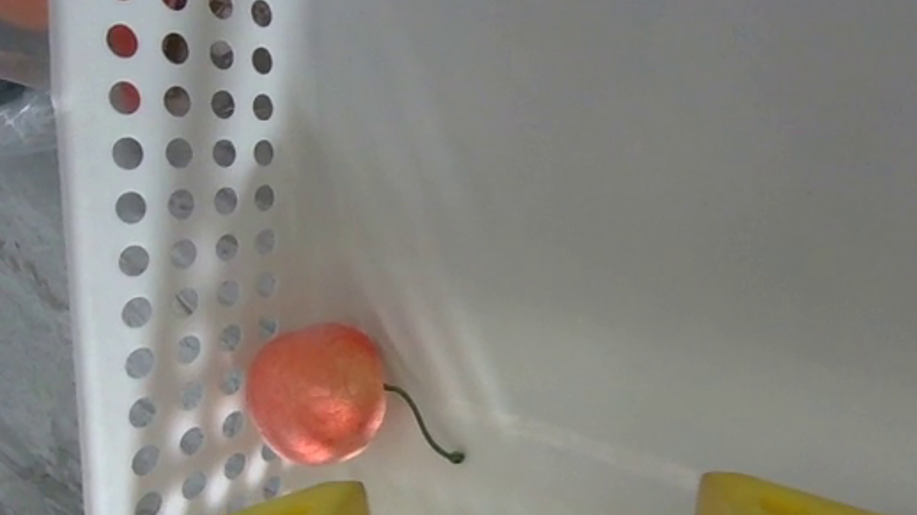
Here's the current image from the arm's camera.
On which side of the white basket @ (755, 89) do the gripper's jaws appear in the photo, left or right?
Left.

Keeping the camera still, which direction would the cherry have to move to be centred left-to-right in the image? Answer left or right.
Right.

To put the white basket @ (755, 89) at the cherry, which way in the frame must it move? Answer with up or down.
Down.

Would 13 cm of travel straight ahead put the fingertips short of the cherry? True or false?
False.

